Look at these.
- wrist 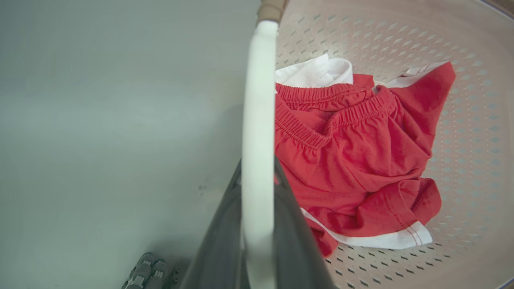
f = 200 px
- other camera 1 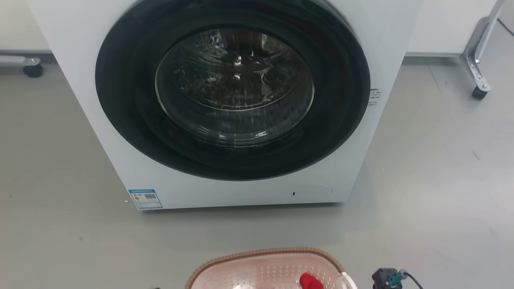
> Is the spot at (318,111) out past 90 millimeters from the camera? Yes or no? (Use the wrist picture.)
Yes.
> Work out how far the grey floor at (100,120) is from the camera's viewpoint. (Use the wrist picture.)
326 millimeters.
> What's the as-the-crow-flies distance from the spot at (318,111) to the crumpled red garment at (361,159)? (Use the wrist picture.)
64 millimeters.
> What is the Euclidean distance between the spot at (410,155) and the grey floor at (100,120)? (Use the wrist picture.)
449 millimeters.
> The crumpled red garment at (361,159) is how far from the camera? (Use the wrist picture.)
191 millimeters.
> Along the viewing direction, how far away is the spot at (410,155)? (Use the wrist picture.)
198 millimeters.
